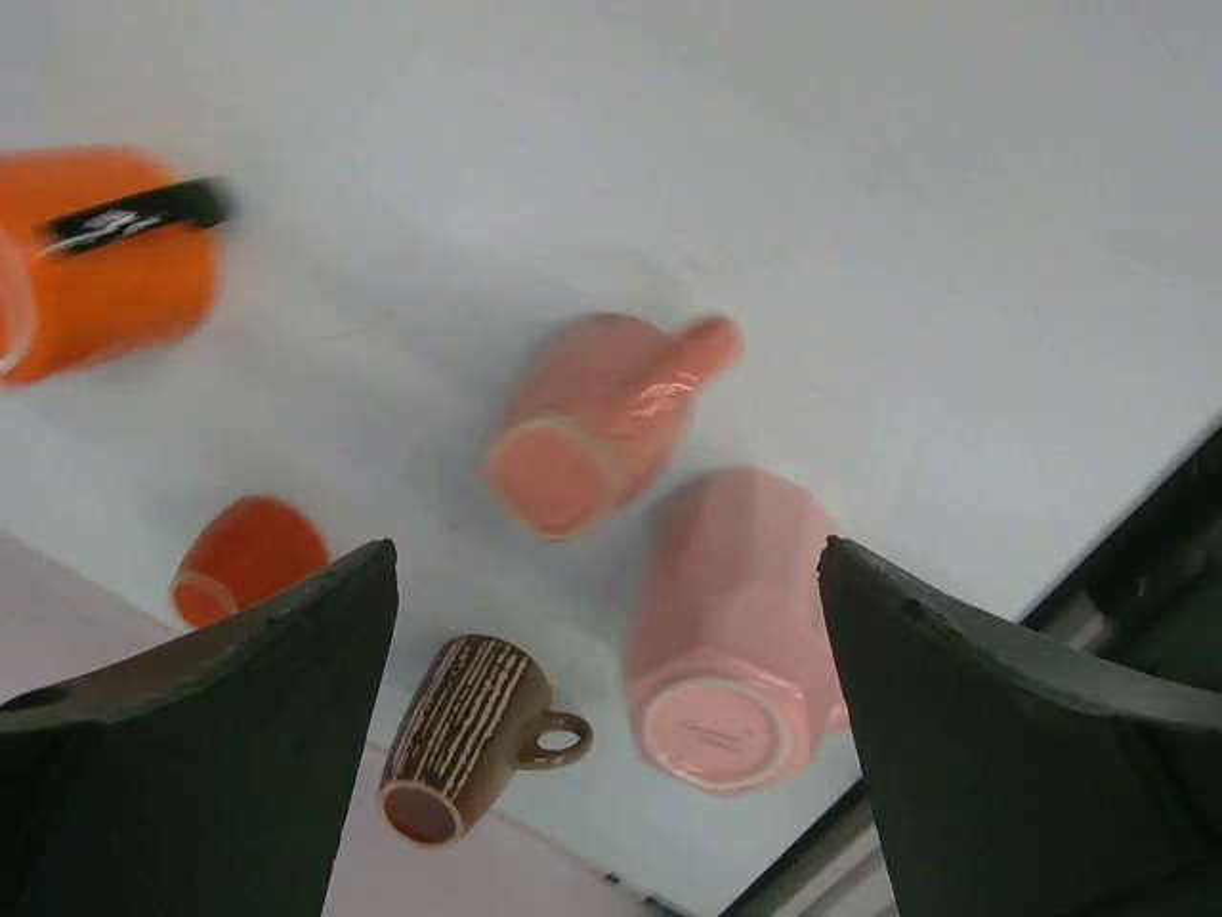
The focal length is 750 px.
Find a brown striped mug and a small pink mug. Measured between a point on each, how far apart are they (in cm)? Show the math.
Brown striped mug: at (470, 736), depth ≈ 33.8 cm
Small pink mug: at (592, 423), depth ≈ 23.3 cm
Difference in the image plane ≈ 14.9 cm
Depth difference = 33.8 − 23.3 = 10.5 cm
Straight-line distance = √(difference in the image plane² + depth difference²) = √(14.9² + 10.5²) = 18.2 cm
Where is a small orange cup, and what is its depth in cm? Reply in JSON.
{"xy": [249, 558], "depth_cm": 35.5}
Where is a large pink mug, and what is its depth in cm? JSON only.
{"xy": [736, 629], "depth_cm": 23.2}
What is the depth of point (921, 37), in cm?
24.0
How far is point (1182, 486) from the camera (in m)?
0.282
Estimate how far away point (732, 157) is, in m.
0.268
